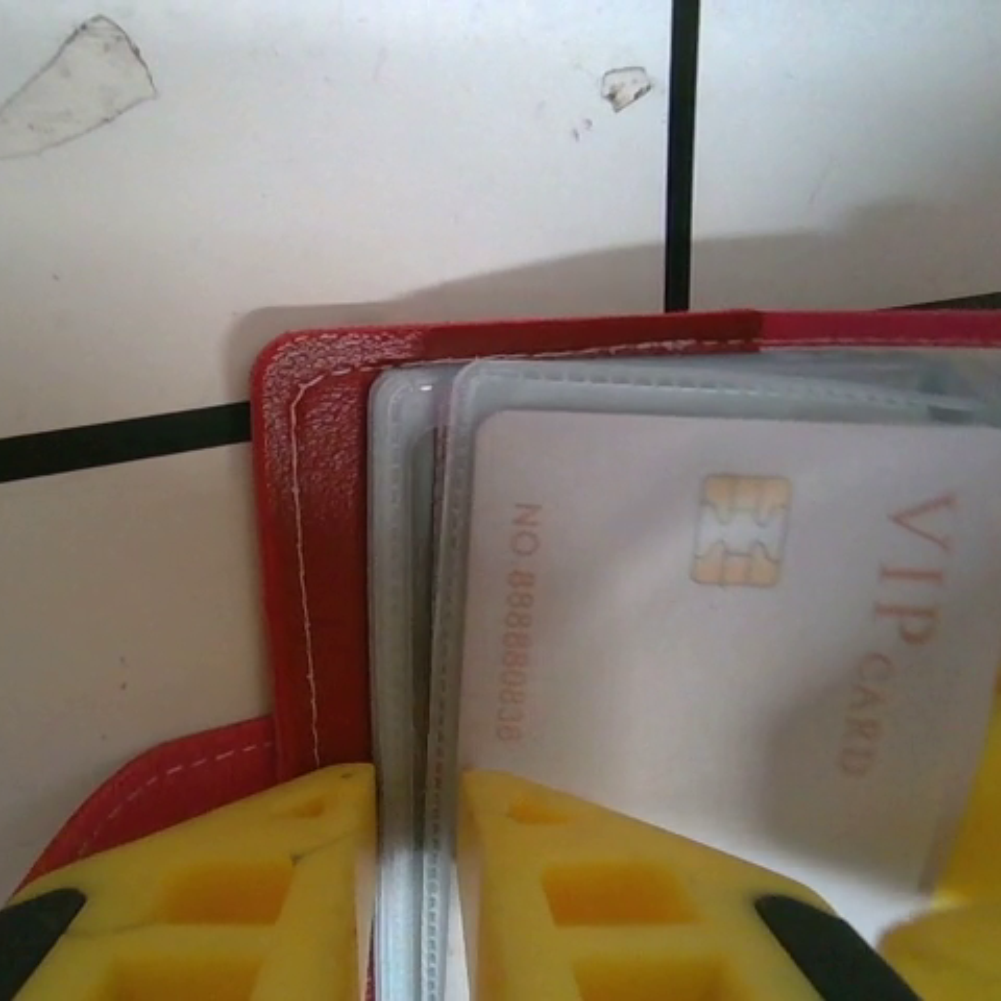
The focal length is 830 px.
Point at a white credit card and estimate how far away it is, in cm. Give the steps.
Location: (735, 624)
Endpoints: (464, 655), (991, 684)
Apparent size = sqrt((991 - 464)^2 + (684 - 655)^2) = 528 px
True size ≈ 5.6 cm
Distance = focal length * true size / apparent size = 830 * 5.6 / 528 = 8.8 cm
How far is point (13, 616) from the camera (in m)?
0.077
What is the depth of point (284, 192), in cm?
7.7
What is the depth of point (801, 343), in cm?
8.7
